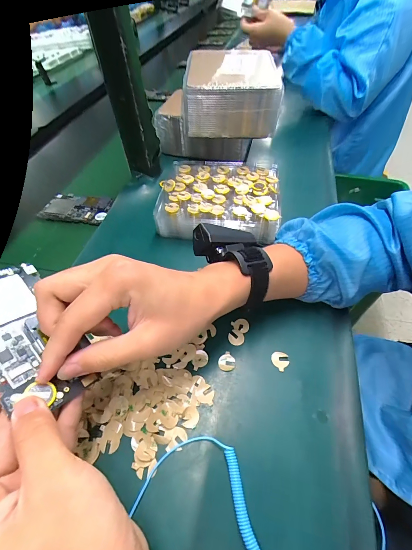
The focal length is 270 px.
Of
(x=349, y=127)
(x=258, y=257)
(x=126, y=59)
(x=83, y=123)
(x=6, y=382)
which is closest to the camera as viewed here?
(x=6, y=382)

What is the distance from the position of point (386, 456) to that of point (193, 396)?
0.923 feet

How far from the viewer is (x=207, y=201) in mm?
379

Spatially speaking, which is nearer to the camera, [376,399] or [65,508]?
[65,508]

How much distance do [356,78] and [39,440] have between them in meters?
0.771

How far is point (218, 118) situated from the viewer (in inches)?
15.87

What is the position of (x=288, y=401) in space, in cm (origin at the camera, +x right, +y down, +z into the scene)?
(7.8, 12.0, 25.5)

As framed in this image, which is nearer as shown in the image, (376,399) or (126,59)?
(126,59)

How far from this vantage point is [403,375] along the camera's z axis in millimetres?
393

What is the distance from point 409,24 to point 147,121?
2.066 feet

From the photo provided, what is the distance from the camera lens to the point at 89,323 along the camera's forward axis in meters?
0.184

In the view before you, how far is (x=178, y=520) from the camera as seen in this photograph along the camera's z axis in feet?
0.678

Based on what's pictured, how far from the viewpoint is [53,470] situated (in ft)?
0.458

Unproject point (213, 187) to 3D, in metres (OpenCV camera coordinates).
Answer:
(0.012, -0.130, 0.400)

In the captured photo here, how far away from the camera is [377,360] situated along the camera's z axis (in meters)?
0.418

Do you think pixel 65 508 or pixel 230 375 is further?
pixel 230 375

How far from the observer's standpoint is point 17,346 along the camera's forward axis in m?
0.200

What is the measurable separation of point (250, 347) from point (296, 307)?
7.6 centimetres

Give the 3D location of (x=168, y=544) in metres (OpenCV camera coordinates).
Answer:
(-0.027, 0.197, 0.197)

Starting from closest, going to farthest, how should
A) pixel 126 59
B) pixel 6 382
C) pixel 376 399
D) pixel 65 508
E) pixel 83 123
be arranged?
pixel 65 508 < pixel 6 382 < pixel 126 59 < pixel 376 399 < pixel 83 123

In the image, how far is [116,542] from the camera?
0.133 meters

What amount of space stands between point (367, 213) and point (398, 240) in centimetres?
4.2

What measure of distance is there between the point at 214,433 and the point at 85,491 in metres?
0.127
